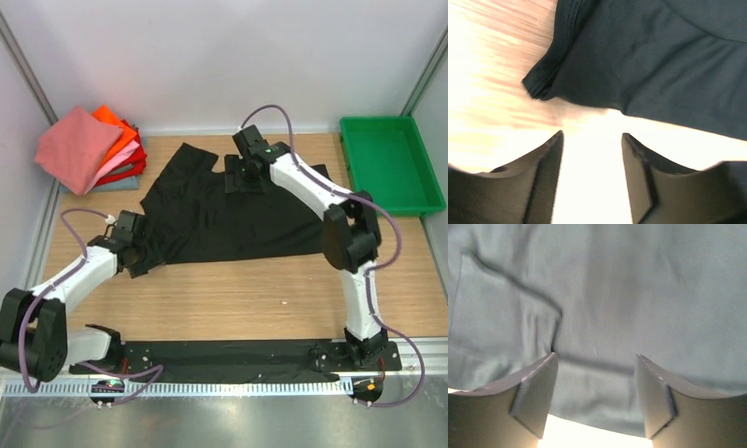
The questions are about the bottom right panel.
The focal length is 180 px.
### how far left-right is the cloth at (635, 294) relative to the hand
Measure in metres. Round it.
right: 0.04 m

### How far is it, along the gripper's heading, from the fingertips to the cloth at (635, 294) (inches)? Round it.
3 in

